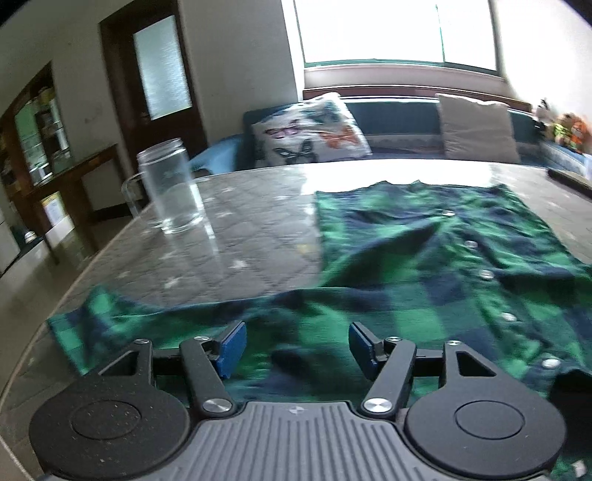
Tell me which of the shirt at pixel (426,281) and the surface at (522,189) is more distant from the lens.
the surface at (522,189)
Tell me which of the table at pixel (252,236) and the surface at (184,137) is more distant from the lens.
the surface at (184,137)
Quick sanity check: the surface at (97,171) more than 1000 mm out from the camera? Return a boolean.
true
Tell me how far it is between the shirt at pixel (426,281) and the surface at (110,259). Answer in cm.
46.8 cm
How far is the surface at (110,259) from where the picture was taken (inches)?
15.3 in
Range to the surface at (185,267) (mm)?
335 mm
